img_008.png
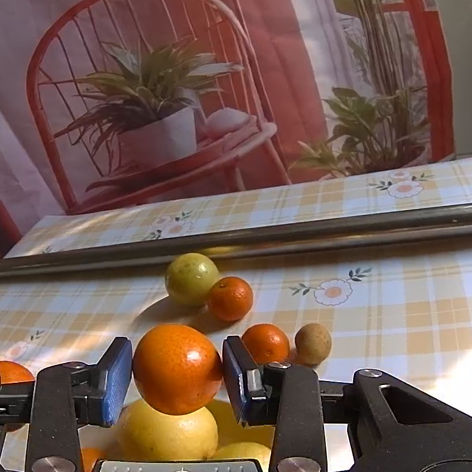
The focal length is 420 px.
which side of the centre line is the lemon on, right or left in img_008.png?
left
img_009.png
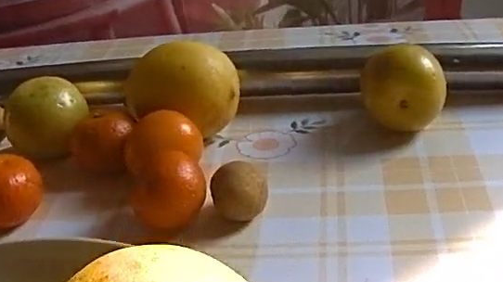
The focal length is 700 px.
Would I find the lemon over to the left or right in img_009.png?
right
